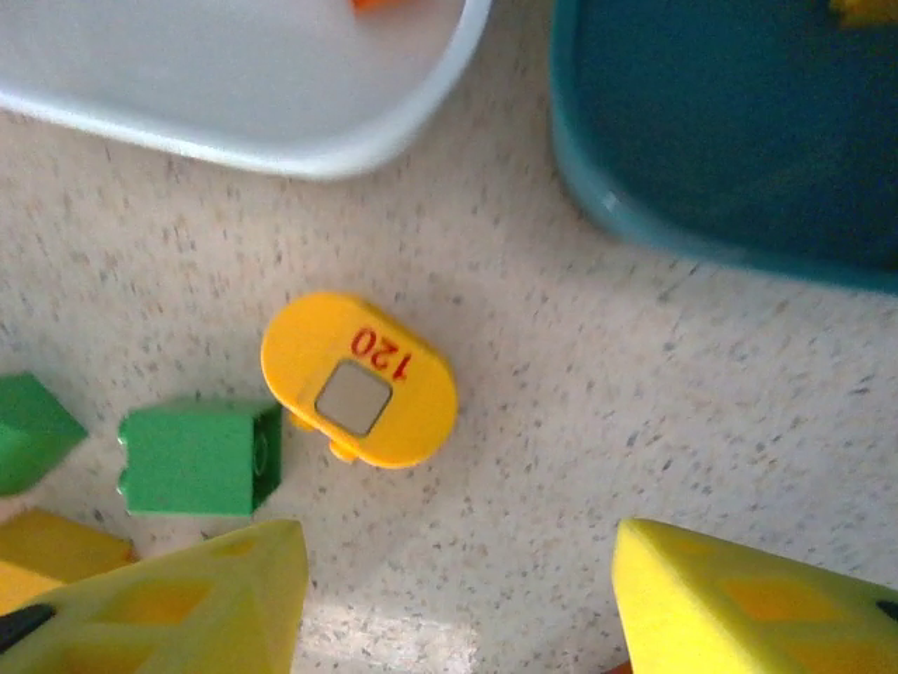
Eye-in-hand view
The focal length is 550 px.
The dark teal tray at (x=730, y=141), left or right of the fingertips, and how much? (in metres) Use signs: + is right. Answer: +0.096
Which way should I jog the tool to line it up with the green block, left or right? Answer: left
How much distance separates the camera from the dark teal tray? (in metres) Answer: 0.192
